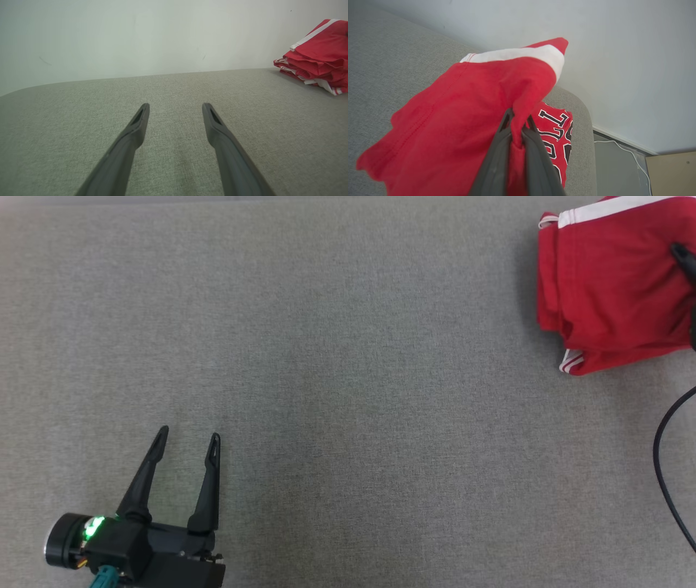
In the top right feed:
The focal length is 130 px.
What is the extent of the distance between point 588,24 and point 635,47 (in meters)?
0.143

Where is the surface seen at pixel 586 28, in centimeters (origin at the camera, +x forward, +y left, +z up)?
(34.2, -16.7, 17.6)

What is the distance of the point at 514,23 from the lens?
372 mm

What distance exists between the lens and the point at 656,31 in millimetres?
302

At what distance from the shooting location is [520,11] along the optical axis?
1.114ft

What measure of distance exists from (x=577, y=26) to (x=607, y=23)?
70 mm

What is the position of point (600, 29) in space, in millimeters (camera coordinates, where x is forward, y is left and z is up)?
(336, -199, 171)

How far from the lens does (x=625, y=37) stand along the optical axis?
1.096 ft

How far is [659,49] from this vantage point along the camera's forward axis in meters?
0.329

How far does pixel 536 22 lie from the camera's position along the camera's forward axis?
1.175 feet

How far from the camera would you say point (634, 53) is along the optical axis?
1.167 feet

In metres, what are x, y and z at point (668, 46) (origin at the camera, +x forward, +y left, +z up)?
(0.317, -0.368, 0.127)

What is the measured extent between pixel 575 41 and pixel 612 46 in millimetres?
101

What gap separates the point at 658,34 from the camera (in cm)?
30.5

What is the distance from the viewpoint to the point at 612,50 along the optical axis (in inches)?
14.54

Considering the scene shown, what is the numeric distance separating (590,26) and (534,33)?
14.9cm
